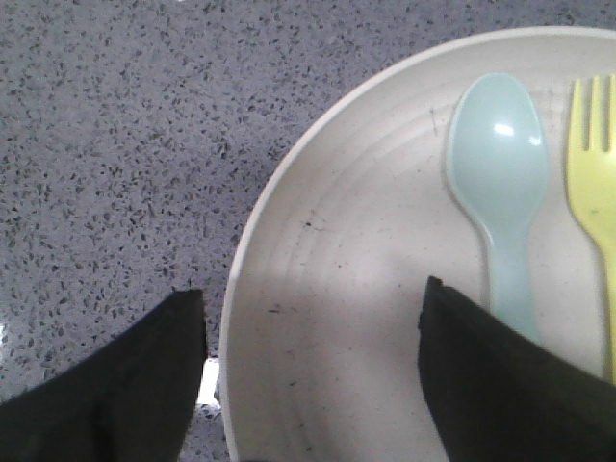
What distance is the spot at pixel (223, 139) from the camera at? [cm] I'd say 18.4 centimetres.
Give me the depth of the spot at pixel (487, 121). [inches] I'd estimate 6.3 inches.
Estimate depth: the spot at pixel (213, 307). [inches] Maybe 6.7 inches.
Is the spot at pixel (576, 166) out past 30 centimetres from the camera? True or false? false
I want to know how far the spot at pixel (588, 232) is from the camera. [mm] About 156 millimetres from the camera.
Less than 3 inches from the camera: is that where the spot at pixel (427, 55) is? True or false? false
